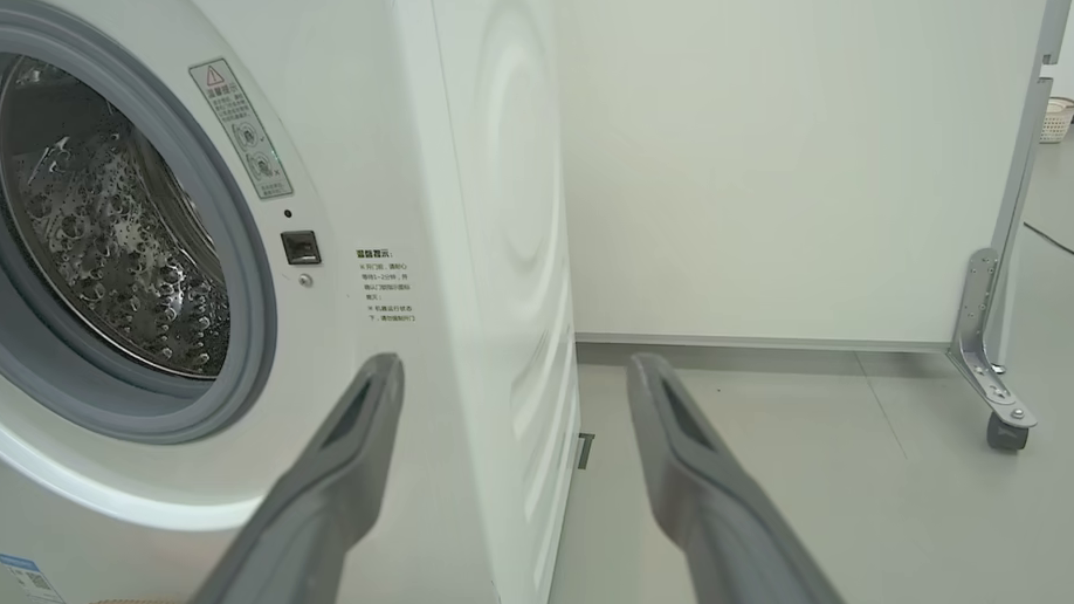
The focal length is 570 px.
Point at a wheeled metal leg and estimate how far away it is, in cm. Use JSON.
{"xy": [1010, 423], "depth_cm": 70.5}
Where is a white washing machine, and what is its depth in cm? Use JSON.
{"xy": [172, 122], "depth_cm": 32.7}
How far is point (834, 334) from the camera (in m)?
0.883
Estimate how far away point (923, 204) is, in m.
0.761
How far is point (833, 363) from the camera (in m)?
0.973
